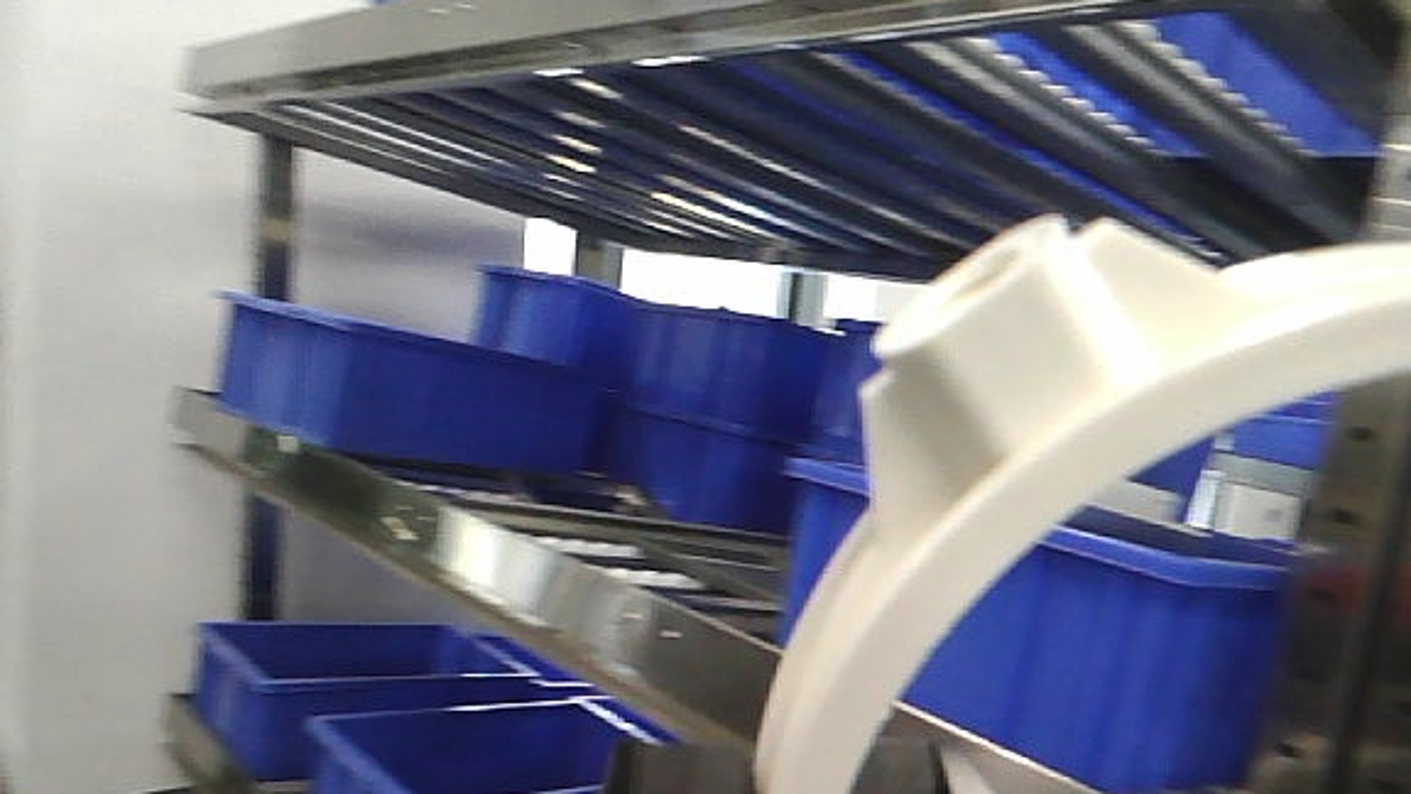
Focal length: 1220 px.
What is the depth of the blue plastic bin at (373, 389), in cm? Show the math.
Real size: about 62.8 cm
Endpoints: (227, 356), (593, 440)
Size in pixels = sqrt((593 - 227)^2 + (440 - 356)^2) = 376 px
Distance = focal length * real size / size in pixels = 1220 * 62.8 / 376 = 203.8 cm
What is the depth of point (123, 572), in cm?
226.1
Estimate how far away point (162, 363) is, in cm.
216.9
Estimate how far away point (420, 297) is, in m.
2.426
